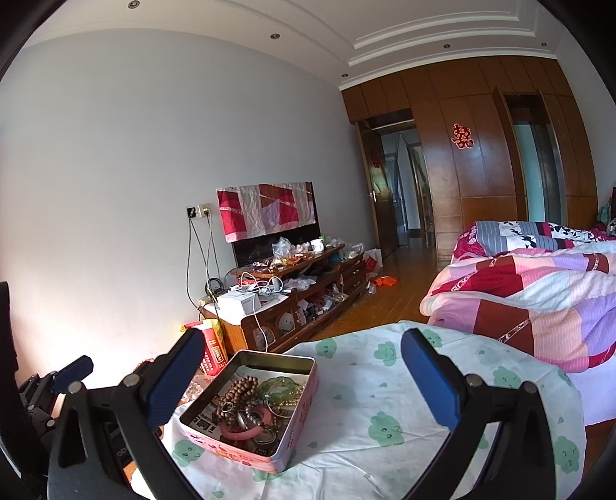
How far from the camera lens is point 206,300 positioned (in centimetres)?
142.6

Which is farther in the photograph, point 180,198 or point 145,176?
point 180,198

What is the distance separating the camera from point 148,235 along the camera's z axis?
1.197 metres

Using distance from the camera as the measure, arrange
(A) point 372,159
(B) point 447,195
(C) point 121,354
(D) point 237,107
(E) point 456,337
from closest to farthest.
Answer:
(E) point 456,337
(C) point 121,354
(D) point 237,107
(B) point 447,195
(A) point 372,159

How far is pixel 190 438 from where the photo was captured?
0.748ft

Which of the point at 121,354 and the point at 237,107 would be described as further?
the point at 237,107

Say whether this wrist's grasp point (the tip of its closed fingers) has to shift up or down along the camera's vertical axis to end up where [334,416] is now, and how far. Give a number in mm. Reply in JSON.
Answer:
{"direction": "down", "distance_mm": 182}

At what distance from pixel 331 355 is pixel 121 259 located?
1289 mm

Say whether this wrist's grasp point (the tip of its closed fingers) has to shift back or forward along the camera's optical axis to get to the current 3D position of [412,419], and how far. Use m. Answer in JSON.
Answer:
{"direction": "forward", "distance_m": 0.110}

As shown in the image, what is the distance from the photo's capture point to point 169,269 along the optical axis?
1.299 metres

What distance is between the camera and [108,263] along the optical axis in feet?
3.341

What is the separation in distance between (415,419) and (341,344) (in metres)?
0.227

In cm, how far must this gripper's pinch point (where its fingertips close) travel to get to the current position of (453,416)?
9.2

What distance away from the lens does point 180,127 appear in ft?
4.194

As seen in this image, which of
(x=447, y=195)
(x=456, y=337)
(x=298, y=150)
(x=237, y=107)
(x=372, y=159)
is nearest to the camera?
(x=456, y=337)

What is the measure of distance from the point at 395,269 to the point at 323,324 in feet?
4.878

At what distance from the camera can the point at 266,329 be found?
1280 mm

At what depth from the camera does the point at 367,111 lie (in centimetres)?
271.6

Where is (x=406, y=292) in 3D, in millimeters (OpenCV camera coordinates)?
(981, 274, 2014)

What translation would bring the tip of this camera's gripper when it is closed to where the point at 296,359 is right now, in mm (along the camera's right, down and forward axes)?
(-7, 124, 242)

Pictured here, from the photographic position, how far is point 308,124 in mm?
2237

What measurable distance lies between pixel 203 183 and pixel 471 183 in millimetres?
2786

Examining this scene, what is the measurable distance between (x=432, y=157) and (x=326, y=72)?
1.765m

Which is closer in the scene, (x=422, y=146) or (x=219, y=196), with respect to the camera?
(x=219, y=196)

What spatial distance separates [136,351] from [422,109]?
3709mm

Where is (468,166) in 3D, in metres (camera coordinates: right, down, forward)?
(1.981, -1.131, 2.085)

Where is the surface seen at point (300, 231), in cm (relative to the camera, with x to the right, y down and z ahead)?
(-0.1, -25.1, 187.9)
